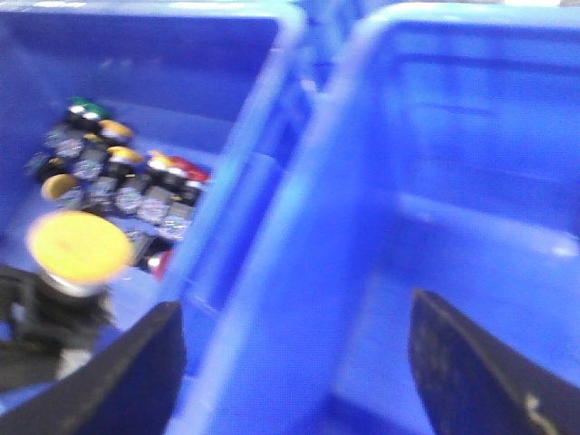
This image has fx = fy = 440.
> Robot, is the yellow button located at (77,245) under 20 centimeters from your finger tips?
yes
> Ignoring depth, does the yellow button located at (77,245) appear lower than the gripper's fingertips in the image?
no
